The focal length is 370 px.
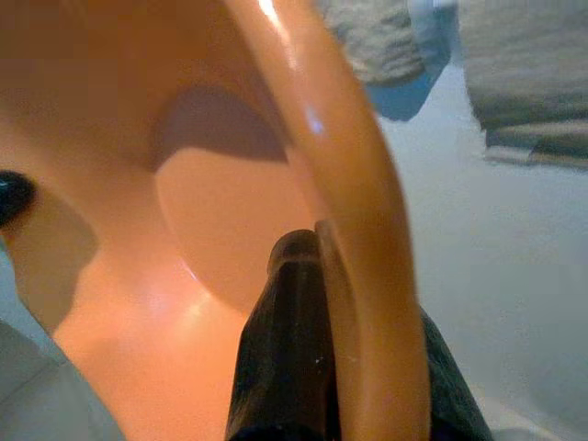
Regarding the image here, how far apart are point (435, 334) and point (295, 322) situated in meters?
0.028

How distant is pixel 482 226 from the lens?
44.1 centimetres

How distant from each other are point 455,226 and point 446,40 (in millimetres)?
241

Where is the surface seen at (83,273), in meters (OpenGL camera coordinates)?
(-0.102, -0.027, -0.181)

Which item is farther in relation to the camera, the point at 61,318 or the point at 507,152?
the point at 507,152

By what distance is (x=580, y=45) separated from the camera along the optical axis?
25.4cm

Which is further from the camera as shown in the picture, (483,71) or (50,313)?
(483,71)

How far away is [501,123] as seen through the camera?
32.5 centimetres

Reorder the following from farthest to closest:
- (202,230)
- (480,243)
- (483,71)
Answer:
(480,243)
(483,71)
(202,230)

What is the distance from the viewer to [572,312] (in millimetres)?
431

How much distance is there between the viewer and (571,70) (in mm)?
267

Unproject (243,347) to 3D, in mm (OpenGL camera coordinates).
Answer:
(-8, -22, -63)

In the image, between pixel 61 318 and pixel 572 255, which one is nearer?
pixel 61 318

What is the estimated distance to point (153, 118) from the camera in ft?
0.479

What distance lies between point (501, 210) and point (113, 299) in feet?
1.293

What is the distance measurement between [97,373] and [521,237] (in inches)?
16.78

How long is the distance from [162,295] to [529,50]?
30.6 cm

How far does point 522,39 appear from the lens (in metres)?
0.273

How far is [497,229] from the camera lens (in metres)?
0.429

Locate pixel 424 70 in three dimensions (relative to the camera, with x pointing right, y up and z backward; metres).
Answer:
(0.128, 0.142, -0.354)

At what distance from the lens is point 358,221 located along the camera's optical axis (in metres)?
0.066

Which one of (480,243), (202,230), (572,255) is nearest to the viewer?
(202,230)

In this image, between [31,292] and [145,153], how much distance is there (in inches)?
3.54
